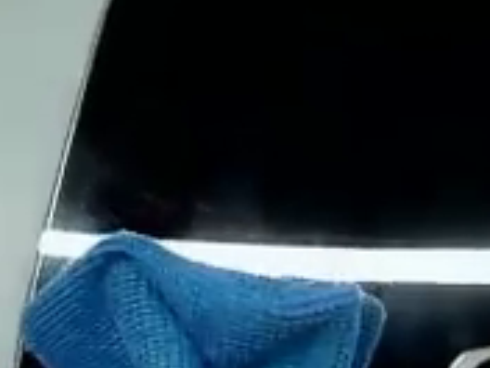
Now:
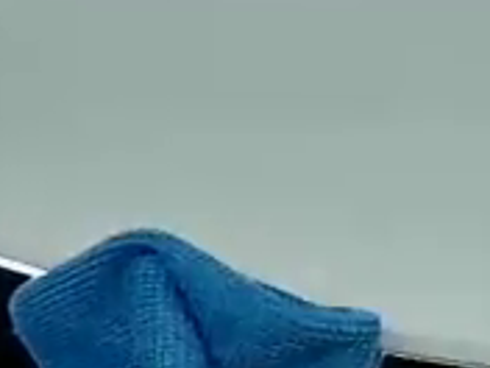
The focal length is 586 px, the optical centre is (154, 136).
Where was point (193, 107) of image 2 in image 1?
out of view
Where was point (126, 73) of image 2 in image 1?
out of view
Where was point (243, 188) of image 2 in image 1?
out of view
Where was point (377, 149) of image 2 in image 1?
out of view
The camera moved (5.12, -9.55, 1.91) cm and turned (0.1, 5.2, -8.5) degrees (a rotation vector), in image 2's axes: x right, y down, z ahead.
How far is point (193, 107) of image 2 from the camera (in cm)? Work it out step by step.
In image 1: out of view, so can't triangulate
Estimated depth ~ 18.7 cm
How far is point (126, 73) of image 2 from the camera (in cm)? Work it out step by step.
In image 1: out of view, so can't triangulate
Estimated depth ~ 20.5 cm
